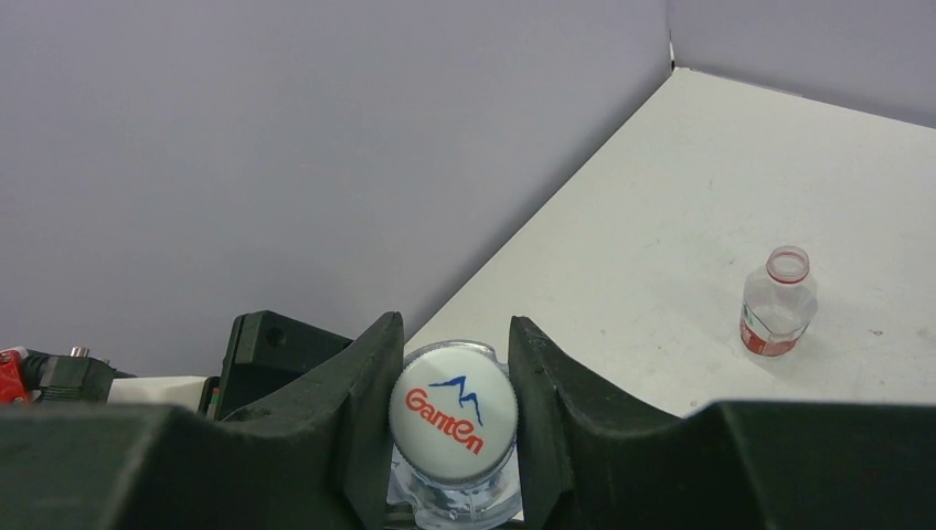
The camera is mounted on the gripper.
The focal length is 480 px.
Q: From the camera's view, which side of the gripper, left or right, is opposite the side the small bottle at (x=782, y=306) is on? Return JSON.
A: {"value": "left"}
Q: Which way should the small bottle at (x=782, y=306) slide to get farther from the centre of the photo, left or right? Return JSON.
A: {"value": "right"}
